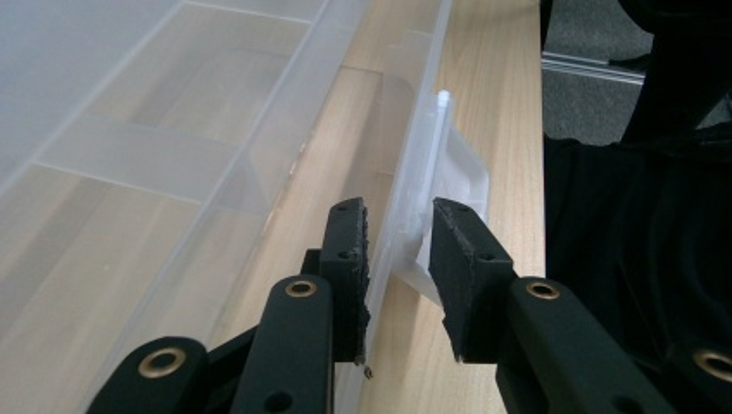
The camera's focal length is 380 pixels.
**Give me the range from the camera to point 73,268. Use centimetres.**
Looks like 20.8 cm.

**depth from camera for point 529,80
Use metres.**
I'd estimate 0.289 m.

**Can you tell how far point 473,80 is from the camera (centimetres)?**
Close to 28.9 cm.

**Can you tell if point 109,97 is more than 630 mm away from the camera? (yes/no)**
No

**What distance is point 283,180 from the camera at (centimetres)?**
23.9 cm, roughly.

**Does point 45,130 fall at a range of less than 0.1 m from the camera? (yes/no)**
No

